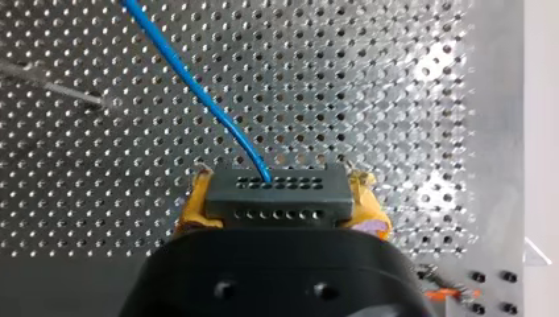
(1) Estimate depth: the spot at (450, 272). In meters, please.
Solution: 0.396 meters.
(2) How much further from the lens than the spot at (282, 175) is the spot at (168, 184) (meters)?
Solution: 0.282 meters.
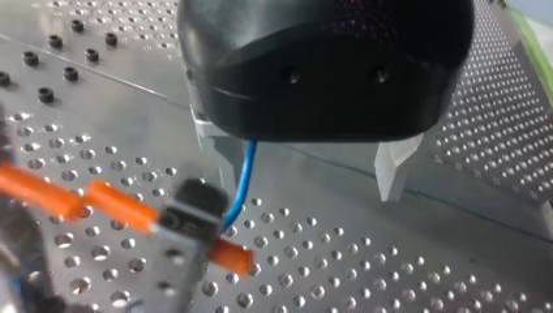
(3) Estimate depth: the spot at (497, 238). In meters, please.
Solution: 0.319 meters.
